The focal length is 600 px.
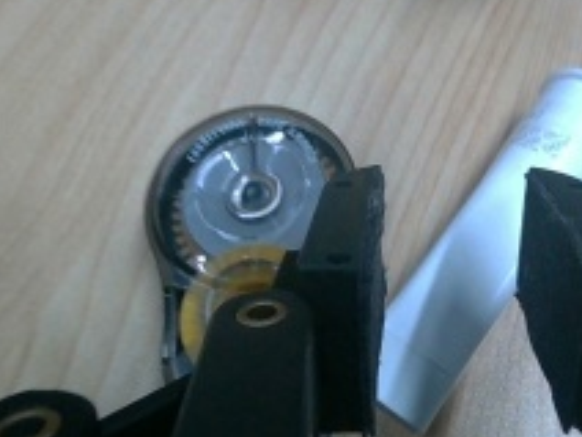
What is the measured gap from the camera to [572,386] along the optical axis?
7.4 cm

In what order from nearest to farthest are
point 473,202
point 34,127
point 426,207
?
1. point 473,202
2. point 426,207
3. point 34,127

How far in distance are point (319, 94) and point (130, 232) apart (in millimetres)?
61

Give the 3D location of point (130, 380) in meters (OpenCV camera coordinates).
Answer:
(-0.034, 0.036, 0.141)

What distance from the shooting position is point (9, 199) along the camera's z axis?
0.166 metres

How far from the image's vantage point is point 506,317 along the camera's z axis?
13.4 centimetres

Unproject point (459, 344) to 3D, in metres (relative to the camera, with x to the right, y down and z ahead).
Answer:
(0.035, 0.026, 0.119)

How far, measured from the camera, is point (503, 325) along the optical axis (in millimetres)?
133

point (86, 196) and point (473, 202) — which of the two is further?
point (86, 196)

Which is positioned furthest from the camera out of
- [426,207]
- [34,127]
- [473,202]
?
[34,127]

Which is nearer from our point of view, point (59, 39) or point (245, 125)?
point (245, 125)

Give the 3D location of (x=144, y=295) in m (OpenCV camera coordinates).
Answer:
(-0.034, 0.018, 0.149)

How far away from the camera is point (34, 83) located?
18.1cm

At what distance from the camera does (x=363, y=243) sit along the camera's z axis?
0.272ft

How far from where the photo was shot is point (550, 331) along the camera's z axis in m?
0.084

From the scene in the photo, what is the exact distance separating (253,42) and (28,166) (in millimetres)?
69

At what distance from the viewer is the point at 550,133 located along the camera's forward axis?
0.127 metres

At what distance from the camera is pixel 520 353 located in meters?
0.130

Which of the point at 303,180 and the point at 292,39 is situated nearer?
the point at 303,180

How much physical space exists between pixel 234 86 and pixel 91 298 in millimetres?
67

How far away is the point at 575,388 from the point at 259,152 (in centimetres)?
9.1
